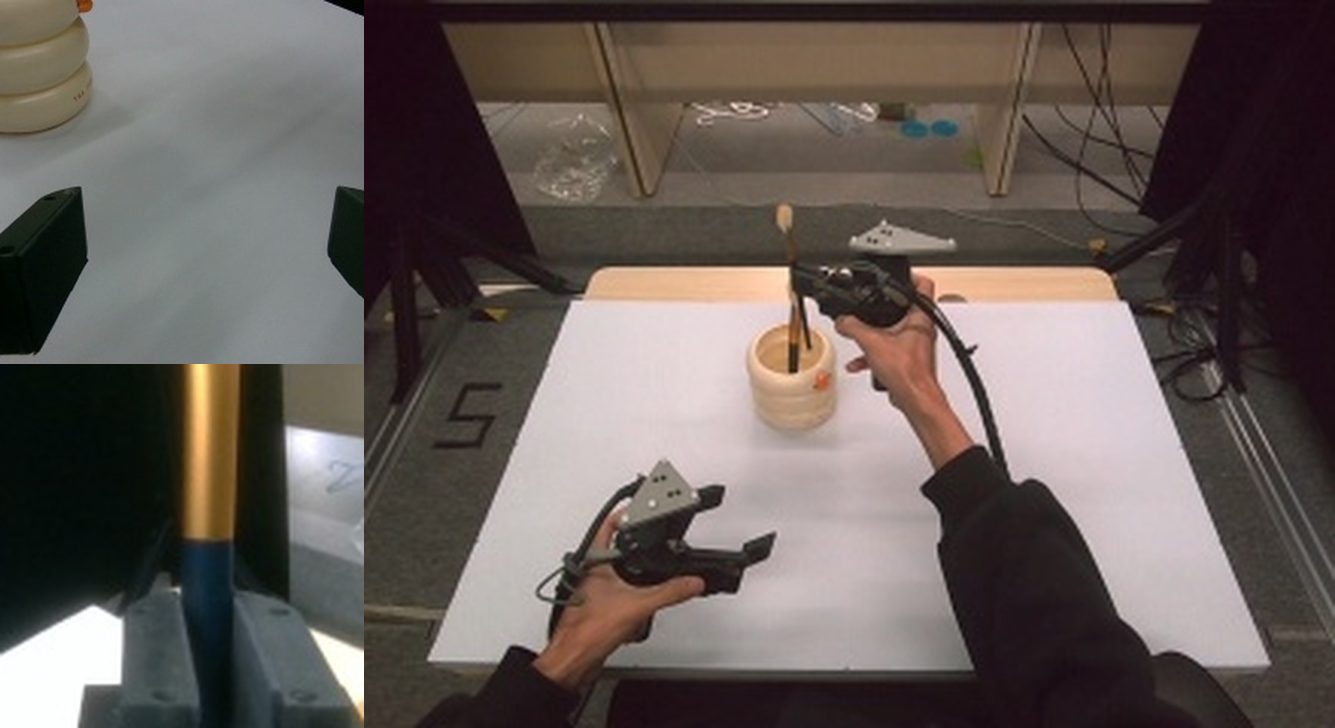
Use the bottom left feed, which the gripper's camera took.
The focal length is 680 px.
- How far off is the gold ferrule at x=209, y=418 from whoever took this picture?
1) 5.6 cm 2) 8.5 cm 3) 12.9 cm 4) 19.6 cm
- 2)
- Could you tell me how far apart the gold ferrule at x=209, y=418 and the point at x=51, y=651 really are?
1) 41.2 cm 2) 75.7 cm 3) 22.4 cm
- 1)
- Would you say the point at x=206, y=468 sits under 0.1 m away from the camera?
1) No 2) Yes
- 2)
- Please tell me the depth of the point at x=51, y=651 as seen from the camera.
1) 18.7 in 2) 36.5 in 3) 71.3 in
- 1)
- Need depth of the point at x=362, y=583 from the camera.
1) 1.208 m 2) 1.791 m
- 2)
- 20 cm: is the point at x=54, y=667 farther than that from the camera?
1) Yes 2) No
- 1)
